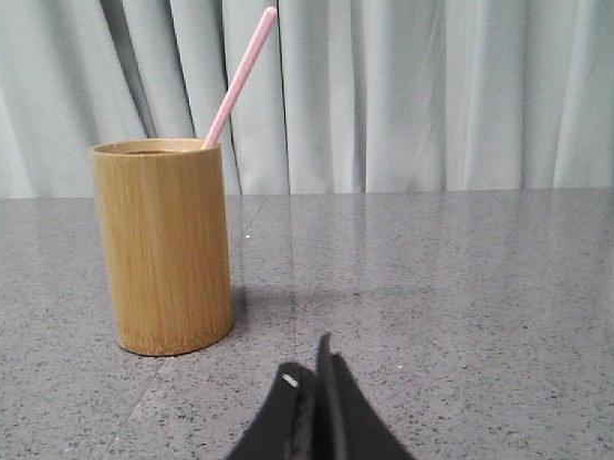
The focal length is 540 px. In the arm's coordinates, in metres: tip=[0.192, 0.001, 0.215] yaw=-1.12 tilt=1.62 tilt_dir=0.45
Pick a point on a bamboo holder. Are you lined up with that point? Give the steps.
Bamboo holder: pixel (165, 247)
Where the gripper would land if lowered vertically: below the image
Offset right in the image ≈ -0.090 m
Offset up in the image ≈ 0.214 m
Image right, in the arm's axes = (cos(yaw), sin(yaw)) = (cos(-1.12), sin(-1.12)) = (0.436, -0.900)
Image up, in the arm's axes = (-sin(yaw), cos(yaw)) = (0.900, 0.436)
Move = offset right * image right + offset up * image up = -0.090 * (0.436, -0.900) + 0.214 * (0.900, 0.436) = (0.153, 0.174) m
Goal = tip + move = (0.192, 0.001) + (0.153, 0.174) = (0.345, 0.175) m
Length of the move = sqrt(0.153^2 + 0.174^2) = 0.232 m
Lined up (within 0.02 m)? 0.232 >= 0.02, so no
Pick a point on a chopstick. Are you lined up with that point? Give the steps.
Chopstick: pixel (242, 74)
Where the gripper would land if lowered vertically: below the image
Offset right in the image ≈ -0.036 m
Offset up in the image ≈ 0.252 m
Image right, in the arm's axes = (cos(yaw), sin(yaw)) = (cos(-1.12), sin(-1.12)) = (0.436, -0.900)
Image up, in the arm's axes = (-sin(yaw), cos(yaw)) = (0.900, 0.436)
Move = offset right * image right + offset up * image up = -0.036 * (0.436, -0.900) + 0.252 * (0.900, 0.436) = (0.211, 0.142) m
Goal = tip + move = (0.192, 0.001) + (0.211, 0.142) = (0.403, 0.143) m
Length of the move = sqrt(0.211^2 + 0.142^2) = 0.254 m
Lined up (within 0.02 m)? 0.254 >= 0.02, so no
